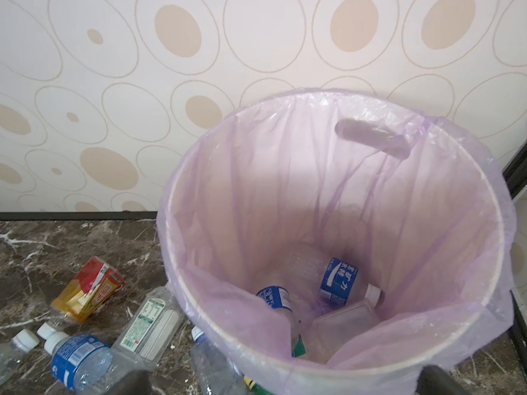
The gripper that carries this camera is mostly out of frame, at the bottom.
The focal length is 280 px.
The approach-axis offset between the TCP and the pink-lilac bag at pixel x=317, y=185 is 31.2cm.
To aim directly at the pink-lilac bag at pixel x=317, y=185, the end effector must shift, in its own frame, down.
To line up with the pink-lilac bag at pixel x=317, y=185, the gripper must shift right.
